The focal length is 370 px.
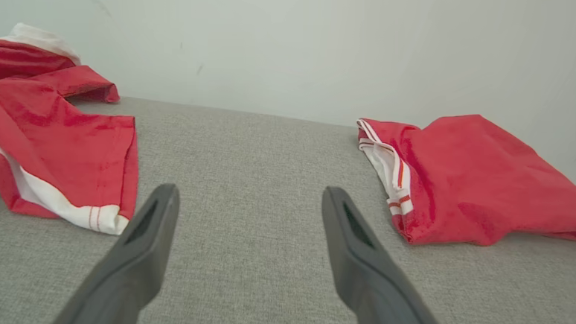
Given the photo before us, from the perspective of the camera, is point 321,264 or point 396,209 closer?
point 321,264

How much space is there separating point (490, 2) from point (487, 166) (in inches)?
14.57

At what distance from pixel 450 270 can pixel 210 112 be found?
0.996 feet

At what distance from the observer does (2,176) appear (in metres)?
0.216

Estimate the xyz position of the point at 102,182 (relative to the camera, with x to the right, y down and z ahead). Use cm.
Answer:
(-13.5, 1.5, 25.4)

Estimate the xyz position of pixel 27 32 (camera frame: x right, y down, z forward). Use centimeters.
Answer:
(-25.6, -12.8, 33.9)

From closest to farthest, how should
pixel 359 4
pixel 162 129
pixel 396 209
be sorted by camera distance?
pixel 396 209 → pixel 162 129 → pixel 359 4

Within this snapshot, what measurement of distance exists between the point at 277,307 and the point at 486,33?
1.924 feet

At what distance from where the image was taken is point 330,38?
599 mm

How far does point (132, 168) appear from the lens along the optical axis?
0.929ft

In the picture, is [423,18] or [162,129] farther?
[423,18]

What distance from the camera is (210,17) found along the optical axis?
577 mm

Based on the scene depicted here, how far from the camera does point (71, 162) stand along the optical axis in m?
0.271

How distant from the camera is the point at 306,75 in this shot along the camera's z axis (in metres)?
0.624

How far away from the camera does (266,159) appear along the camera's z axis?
34.0 cm

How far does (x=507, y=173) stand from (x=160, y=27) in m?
0.519

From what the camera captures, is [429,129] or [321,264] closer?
[321,264]

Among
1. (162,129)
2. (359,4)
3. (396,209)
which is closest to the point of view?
(396,209)

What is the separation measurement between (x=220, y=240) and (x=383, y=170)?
0.569 ft

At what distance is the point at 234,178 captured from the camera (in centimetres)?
30.2

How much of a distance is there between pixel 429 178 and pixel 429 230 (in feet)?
0.196

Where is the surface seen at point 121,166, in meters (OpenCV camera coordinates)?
(-0.130, 0.003, 0.274)

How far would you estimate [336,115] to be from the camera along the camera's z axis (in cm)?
65.6
